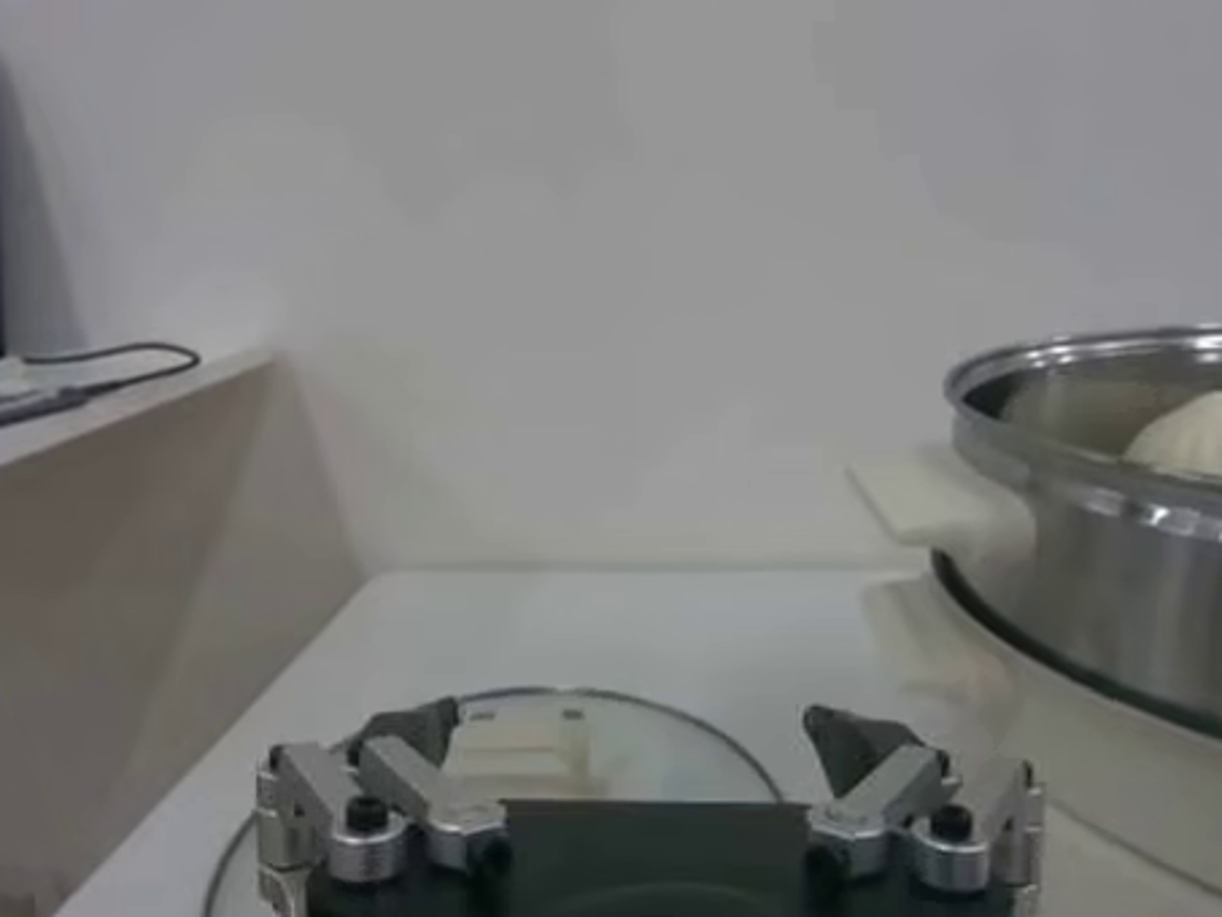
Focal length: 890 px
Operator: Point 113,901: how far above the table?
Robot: It's 0.0 centimeters up.
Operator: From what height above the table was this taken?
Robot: The camera is at 31.7 centimeters.
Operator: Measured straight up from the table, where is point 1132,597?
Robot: Its height is 18.8 centimeters.
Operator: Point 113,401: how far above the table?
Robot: It's 20.7 centimeters up.
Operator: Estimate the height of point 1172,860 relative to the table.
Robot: Its height is 10.4 centimeters.
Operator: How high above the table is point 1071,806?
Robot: Its height is 10.2 centimeters.
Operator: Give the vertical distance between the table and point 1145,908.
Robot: Its height is 8.0 centimeters.
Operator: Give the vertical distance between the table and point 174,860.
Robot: It's 0.0 centimeters up.
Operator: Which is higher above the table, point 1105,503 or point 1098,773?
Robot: Point 1105,503 is higher.
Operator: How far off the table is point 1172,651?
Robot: It's 17.6 centimeters up.
